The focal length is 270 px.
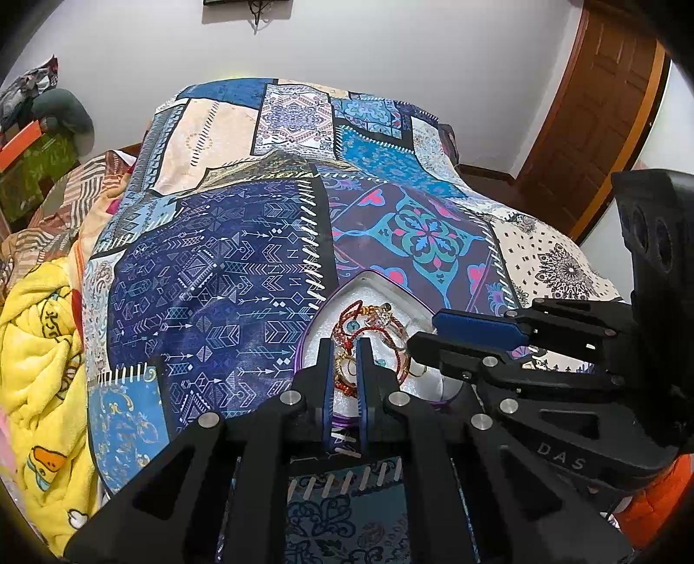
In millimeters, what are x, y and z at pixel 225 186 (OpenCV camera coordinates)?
(-128, -97, 245)

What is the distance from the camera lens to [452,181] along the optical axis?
575 millimetres

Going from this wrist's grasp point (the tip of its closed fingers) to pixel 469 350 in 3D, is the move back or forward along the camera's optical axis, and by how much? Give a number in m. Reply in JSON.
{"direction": "back", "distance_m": 0.020}

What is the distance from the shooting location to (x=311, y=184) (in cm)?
25.3

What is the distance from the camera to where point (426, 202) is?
0.29 m

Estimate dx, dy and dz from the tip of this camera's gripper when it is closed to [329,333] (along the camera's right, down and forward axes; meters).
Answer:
(-0.010, -0.004, 0.021)

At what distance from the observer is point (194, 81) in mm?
867

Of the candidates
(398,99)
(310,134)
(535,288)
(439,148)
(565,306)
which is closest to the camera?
(565,306)

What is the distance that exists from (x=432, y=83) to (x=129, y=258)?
5.436 feet

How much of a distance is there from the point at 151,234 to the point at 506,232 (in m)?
0.41

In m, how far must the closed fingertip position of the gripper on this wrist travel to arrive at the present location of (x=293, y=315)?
0.06

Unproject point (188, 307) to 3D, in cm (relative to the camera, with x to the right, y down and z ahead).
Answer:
(-11.0, 2.0, 16.1)

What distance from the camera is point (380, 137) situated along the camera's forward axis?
0.59 metres

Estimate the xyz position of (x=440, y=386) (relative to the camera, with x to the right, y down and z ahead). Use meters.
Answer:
(0.055, 0.065, 0.146)

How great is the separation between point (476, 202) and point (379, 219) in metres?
0.29

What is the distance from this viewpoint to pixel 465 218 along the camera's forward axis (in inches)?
11.52

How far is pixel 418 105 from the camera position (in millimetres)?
1308

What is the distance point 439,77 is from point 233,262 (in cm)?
164.1

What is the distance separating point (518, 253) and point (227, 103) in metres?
0.63

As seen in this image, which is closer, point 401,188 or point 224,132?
point 401,188

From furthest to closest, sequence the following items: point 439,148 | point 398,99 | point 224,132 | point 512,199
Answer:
point 512,199, point 398,99, point 439,148, point 224,132

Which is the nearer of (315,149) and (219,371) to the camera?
(219,371)

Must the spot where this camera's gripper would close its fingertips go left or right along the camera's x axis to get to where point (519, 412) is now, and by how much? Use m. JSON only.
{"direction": "right", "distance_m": 0.056}

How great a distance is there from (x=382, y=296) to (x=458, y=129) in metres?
1.81

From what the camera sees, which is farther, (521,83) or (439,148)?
(521,83)

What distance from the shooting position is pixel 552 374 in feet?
0.25

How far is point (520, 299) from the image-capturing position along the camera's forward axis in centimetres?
25.5
